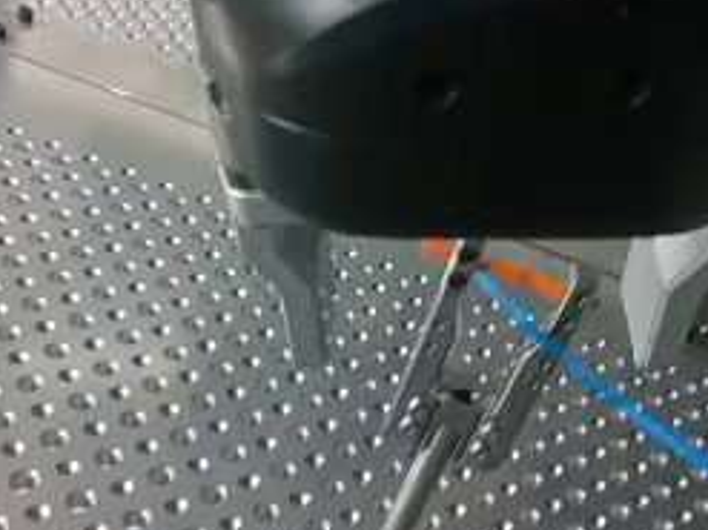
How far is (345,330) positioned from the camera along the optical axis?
40.6 cm

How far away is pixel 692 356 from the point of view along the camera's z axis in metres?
0.46

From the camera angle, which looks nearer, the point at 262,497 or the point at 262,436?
the point at 262,497

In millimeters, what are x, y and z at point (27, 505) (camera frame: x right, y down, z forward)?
(-109, 81, 298)

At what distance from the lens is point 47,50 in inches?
20.97

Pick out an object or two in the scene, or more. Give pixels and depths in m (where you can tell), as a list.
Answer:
- blue cable [700,456]
- perforated counter [18,362]: 0.350 m
- orange-tabbed fork clip [451,408]: 0.213 m

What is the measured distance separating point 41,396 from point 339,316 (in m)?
0.14

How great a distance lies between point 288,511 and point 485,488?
0.277ft

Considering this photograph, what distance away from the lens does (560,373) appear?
42.1cm

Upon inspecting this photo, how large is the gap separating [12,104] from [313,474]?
27.2 centimetres

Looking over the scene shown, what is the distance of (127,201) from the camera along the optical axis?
440 mm

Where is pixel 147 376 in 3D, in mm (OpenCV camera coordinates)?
(-82, 45, 355)

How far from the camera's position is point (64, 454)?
318mm

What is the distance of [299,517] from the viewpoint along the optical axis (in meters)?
0.32

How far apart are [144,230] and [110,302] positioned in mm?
54

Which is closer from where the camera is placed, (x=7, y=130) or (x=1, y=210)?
(x=1, y=210)

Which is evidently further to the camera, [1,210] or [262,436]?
[1,210]

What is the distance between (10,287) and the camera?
375 millimetres
